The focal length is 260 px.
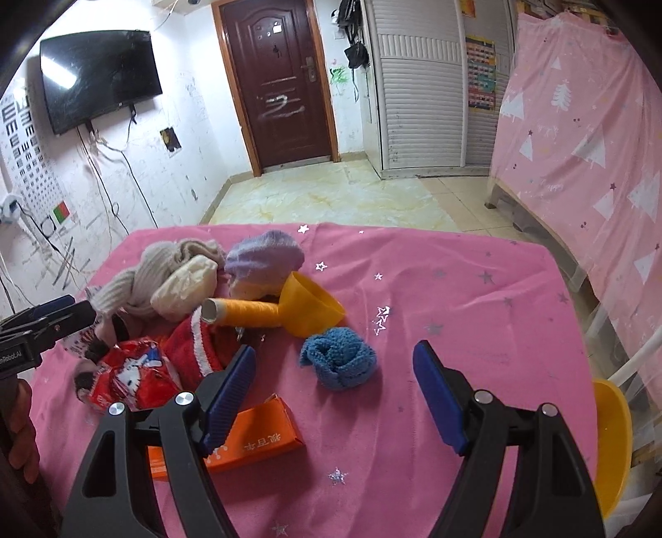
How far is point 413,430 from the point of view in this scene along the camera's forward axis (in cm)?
11.0

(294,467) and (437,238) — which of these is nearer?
(294,467)

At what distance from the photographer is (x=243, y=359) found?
99 millimetres

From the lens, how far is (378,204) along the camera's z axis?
1.720m

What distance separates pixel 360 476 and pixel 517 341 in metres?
0.126

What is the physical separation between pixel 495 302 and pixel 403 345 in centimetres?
7.7

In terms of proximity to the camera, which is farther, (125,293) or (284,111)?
(284,111)

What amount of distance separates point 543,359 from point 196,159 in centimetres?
233.0

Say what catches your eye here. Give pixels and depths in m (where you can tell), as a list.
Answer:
- yellow bin [615,439]
- blue knitted ball [339,362]: 0.118 m
- orange thread spool [248,313]
- orange box [257,443]: 0.095 m
- red wrapper [133,377]: 0.097 m
- pink-clothed counter [476,290]: 0.165 m

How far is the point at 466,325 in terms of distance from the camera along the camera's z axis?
14.8 cm

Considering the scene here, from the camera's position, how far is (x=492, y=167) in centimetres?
136.2

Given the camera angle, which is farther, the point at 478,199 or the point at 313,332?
the point at 478,199

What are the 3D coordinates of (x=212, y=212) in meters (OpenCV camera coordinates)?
(-1.051, -0.610, 1.986)

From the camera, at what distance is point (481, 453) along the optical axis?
0.047 meters

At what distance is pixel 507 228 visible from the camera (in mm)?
1380

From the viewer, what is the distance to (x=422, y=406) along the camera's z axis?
0.388 ft

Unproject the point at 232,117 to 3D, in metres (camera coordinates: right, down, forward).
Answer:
(-0.980, -1.615, 1.969)

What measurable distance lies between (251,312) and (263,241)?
5.2 centimetres
